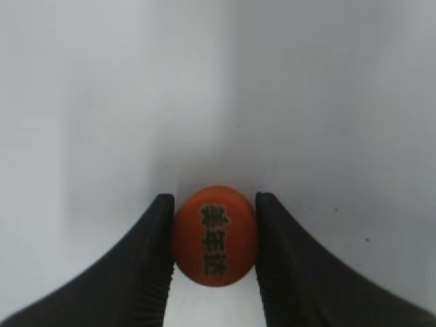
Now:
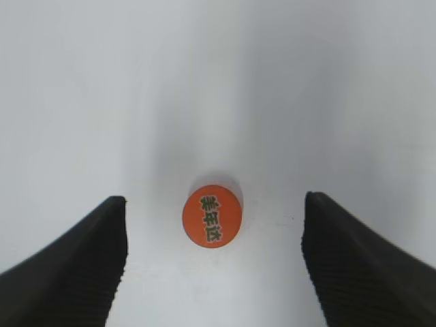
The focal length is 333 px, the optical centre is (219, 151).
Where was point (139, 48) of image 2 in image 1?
out of view
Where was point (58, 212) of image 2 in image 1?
out of view
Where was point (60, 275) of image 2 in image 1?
on the gripper
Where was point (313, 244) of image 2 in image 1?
on the gripper
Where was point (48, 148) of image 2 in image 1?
out of view
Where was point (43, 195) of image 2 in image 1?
out of view
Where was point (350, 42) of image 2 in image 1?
out of view
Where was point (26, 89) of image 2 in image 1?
out of view
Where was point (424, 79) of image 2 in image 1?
out of view
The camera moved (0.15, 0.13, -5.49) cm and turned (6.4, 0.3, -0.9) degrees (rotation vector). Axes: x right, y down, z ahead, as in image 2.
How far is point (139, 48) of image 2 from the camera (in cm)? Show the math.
Same point in image 1: out of view, so can't triangulate
Depth ≈ 15.7 cm
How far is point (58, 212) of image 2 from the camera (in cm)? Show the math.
Same point in image 1: out of view, so can't triangulate
Depth ≈ 16.3 cm
